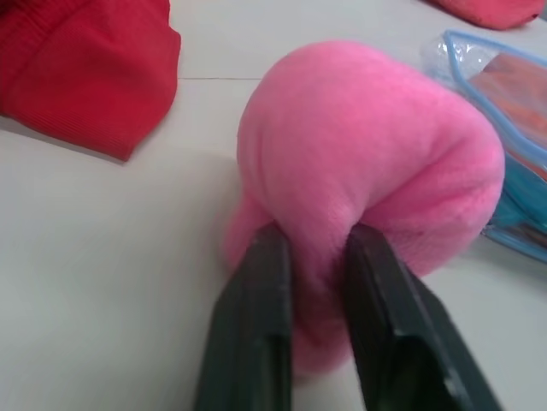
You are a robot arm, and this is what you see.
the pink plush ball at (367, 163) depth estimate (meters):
0.077
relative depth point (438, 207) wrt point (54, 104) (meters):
-0.061
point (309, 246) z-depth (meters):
0.076
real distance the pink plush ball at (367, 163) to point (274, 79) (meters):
0.033
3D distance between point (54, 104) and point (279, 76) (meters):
0.116
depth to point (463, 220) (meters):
0.085
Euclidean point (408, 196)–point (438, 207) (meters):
0.008
